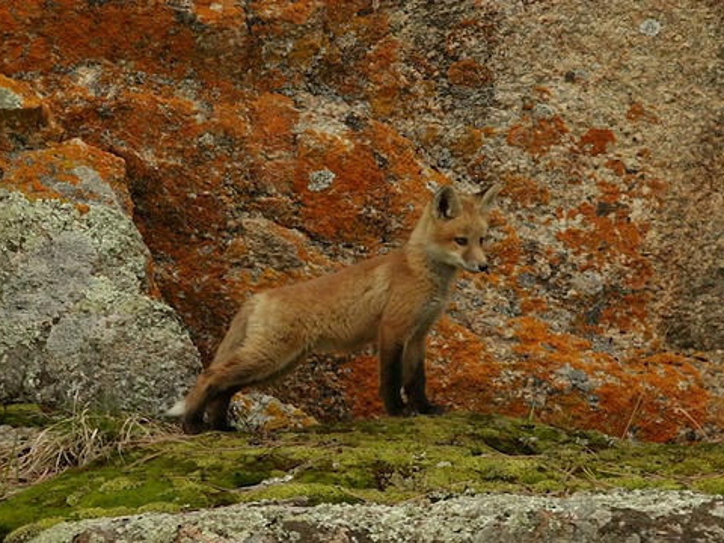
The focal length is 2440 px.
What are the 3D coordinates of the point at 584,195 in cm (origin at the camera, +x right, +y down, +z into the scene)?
(152, -52, 1672)

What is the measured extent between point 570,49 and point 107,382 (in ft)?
16.5

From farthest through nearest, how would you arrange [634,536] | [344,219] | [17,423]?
[344,219], [17,423], [634,536]

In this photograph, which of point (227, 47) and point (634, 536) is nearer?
point (634, 536)

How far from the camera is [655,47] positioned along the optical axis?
17.6 metres

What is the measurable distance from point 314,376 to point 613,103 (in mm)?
3099

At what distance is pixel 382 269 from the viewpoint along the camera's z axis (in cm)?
1589

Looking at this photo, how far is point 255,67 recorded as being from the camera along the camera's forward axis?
17817 mm

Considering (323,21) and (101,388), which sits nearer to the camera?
(101,388)

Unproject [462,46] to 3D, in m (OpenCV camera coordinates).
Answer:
(0.74, -1.66, 17.94)

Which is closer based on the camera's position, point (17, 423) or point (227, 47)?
point (17, 423)

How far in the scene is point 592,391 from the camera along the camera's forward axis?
600 inches

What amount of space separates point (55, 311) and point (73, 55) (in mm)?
3113

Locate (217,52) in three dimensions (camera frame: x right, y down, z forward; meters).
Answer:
(-1.04, -1.58, 17.59)

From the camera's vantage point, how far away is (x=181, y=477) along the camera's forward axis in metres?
10.8

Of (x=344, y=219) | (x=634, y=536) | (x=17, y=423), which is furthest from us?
(x=344, y=219)

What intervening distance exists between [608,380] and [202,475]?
5.04 metres

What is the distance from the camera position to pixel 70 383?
14.3 metres

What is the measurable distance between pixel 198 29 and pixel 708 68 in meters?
3.64

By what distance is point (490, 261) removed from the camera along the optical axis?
1658 centimetres

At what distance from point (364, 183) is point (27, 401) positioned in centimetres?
357

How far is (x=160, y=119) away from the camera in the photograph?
16.9 metres

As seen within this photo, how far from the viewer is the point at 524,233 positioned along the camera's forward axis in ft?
54.9
